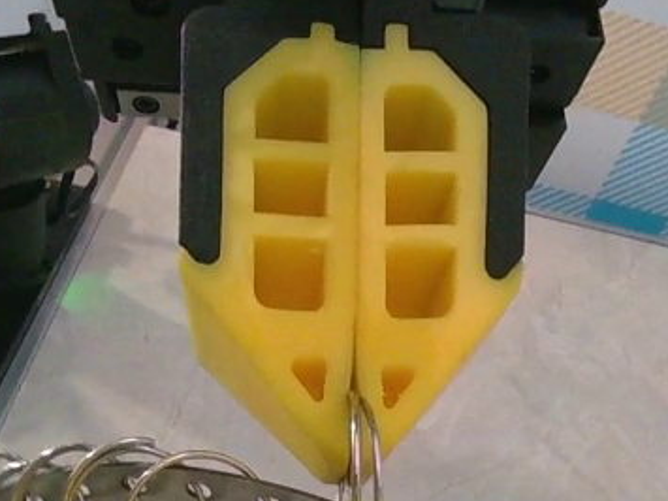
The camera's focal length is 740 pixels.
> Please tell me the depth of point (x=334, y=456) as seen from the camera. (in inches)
4.0 inches or so.
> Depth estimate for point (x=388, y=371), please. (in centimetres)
10.6 centimetres or so.
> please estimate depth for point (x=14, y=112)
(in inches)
Somewhere near 13.9 inches.
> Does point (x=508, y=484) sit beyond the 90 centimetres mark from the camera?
no
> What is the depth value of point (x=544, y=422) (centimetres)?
Its depth is about 46.1 centimetres.
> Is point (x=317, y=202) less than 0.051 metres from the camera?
no
